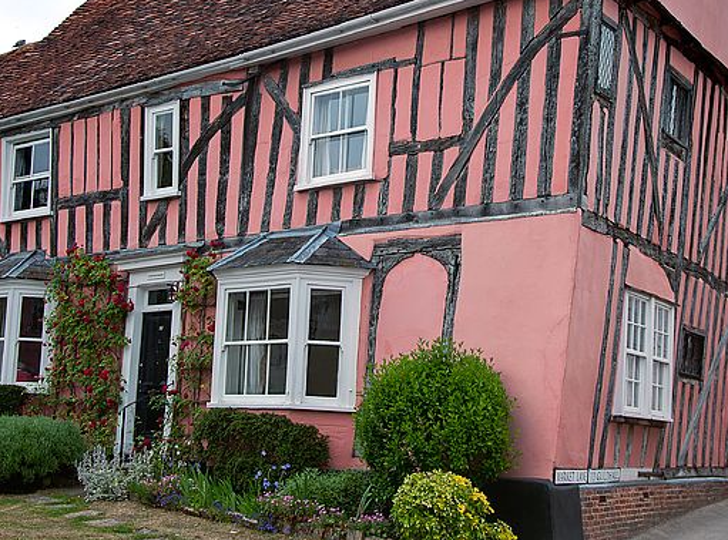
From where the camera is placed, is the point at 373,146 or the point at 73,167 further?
the point at 73,167

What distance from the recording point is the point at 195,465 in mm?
14502

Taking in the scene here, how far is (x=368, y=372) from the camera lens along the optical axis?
13592mm

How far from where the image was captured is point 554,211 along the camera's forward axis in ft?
40.6

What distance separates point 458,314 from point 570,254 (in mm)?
1493

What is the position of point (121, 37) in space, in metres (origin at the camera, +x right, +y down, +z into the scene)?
(-3.91, -3.75, 19.80)

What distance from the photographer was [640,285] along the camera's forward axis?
542 inches

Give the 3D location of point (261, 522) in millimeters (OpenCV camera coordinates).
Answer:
(-1027, 2528, 12526)

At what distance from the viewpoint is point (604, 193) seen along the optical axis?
12911 millimetres

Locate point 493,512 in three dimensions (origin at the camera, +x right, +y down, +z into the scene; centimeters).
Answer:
(124, 231, 1187)

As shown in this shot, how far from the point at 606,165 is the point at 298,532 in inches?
194

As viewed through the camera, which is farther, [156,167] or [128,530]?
[156,167]

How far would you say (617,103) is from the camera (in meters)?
13.2

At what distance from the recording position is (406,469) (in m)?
11.9

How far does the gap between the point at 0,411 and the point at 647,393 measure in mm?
9299

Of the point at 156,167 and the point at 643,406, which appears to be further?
the point at 156,167

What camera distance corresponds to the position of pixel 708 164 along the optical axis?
16222 mm

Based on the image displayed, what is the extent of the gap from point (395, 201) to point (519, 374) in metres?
2.64

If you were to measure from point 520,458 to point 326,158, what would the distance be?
178 inches

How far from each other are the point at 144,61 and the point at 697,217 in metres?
8.12

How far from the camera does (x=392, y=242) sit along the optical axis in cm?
1377
